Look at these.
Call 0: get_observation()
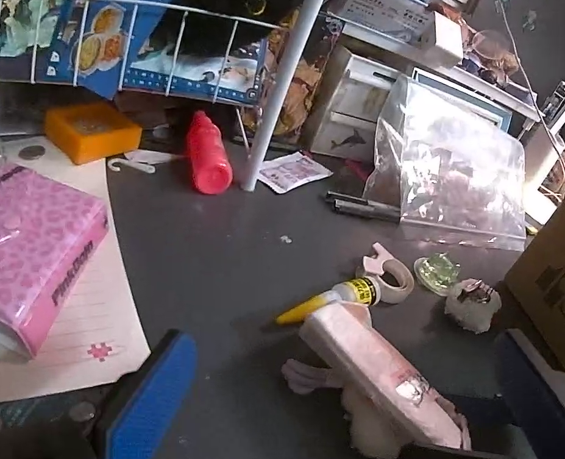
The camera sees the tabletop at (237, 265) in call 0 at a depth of twenty-six centimetres.
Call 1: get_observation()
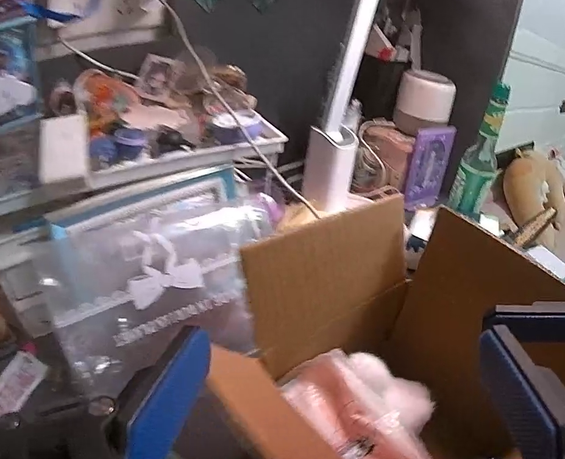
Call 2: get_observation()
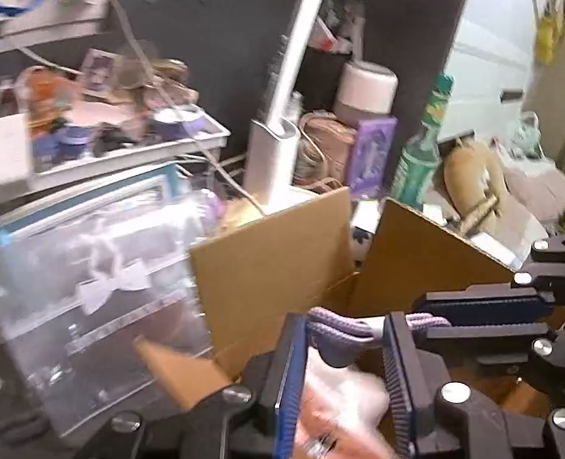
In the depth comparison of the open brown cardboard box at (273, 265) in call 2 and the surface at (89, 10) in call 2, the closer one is the open brown cardboard box at (273, 265) in call 2.
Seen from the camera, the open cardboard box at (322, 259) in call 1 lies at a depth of twenty-three centimetres.
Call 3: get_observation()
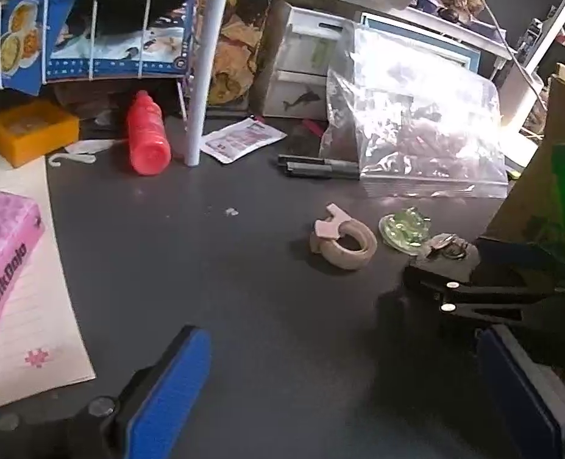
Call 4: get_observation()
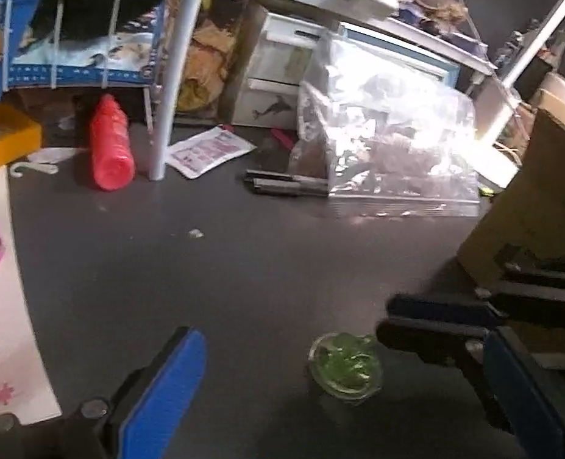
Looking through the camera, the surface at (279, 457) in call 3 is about fifteen centimetres away.
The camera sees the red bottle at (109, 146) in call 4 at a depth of twenty-five centimetres.
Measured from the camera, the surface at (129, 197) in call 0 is twenty-eight centimetres away.
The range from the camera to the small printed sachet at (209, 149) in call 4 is thirty-three centimetres.
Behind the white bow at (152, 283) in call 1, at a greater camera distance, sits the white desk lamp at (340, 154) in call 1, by fourteen centimetres.
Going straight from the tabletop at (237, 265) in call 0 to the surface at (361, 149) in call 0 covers twenty-four centimetres.
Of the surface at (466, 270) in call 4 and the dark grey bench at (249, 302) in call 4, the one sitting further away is the surface at (466, 270) in call 4.
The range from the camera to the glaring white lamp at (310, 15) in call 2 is thirty-seven centimetres.
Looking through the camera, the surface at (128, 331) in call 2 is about twenty-nine centimetres away.
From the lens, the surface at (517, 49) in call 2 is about one hundred twenty-one centimetres away.
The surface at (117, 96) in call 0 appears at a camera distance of thirty-four centimetres.
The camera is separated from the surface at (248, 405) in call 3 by seventeen centimetres.
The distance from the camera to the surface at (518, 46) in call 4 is fifty-three centimetres.
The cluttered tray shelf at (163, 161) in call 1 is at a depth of thirty-two centimetres.
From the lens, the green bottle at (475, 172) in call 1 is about forty-four centimetres away.
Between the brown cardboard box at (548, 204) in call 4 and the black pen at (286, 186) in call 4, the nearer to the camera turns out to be the brown cardboard box.
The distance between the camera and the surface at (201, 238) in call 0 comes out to twenty-seven centimetres.
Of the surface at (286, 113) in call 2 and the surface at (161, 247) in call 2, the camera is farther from the surface at (286, 113) in call 2.
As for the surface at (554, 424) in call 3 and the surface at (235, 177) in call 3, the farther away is the surface at (235, 177) in call 3.
